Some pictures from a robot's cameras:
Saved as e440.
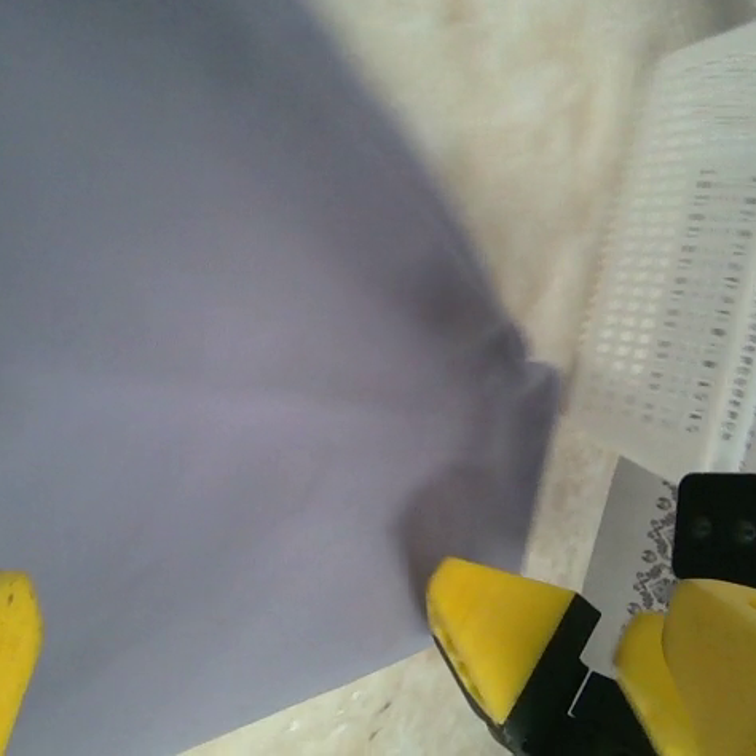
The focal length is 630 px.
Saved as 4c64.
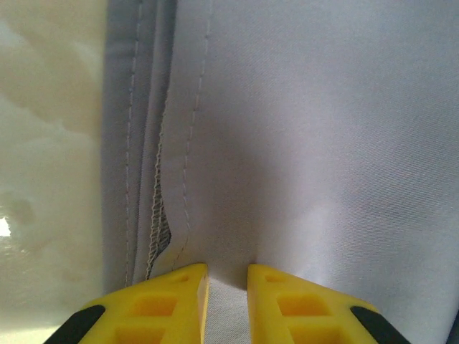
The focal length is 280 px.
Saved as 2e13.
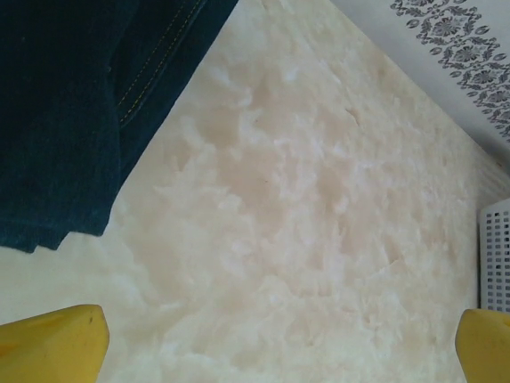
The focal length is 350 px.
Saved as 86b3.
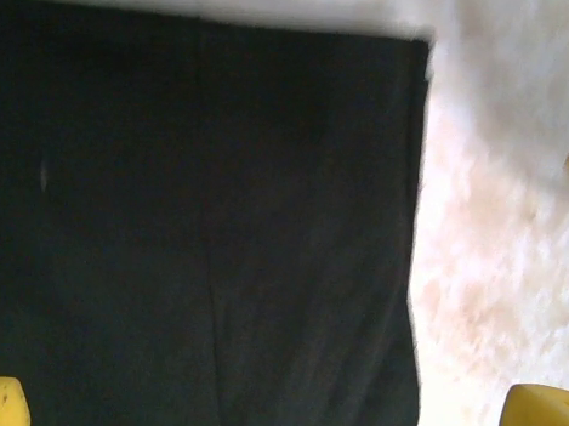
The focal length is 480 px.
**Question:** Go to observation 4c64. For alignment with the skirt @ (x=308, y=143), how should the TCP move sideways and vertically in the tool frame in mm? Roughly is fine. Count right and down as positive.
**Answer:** [+26, -41]

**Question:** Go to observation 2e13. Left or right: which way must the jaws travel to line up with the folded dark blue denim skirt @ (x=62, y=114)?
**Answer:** left

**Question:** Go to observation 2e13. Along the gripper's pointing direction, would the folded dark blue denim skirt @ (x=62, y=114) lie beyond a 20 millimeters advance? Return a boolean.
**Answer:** true

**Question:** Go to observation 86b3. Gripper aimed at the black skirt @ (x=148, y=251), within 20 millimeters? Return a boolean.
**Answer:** false

